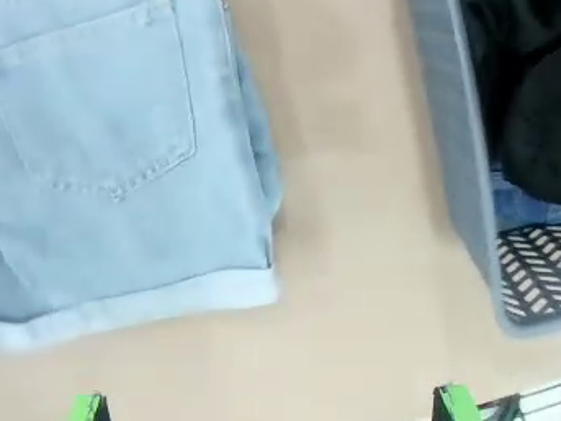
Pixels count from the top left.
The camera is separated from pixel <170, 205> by 40.2 cm.
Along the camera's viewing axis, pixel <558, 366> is 47.6 cm out.
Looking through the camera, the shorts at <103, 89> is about 36.9 cm away.
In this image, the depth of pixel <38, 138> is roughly 37.1 cm.
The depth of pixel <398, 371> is 47.0 cm.
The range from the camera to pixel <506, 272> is 37.2 cm.
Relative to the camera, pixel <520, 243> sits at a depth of 40.4 cm.
